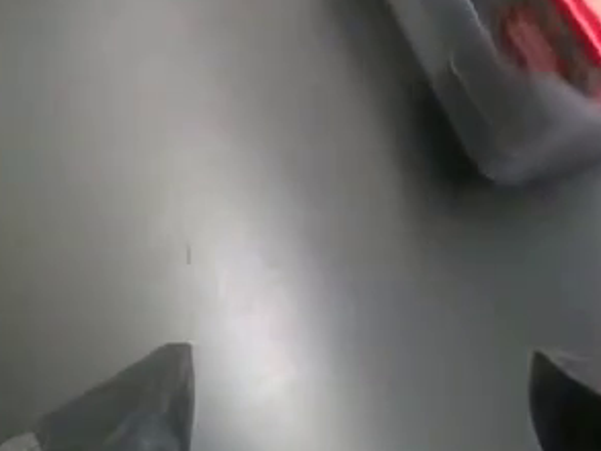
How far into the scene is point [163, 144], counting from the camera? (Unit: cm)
About 29.7cm.
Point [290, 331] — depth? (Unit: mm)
About 276mm.
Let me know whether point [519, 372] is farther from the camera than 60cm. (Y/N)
N.
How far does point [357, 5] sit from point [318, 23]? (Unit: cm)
About 2.6cm.
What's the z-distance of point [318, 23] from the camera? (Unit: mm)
About 342mm.
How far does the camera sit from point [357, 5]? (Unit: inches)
About 13.9in.
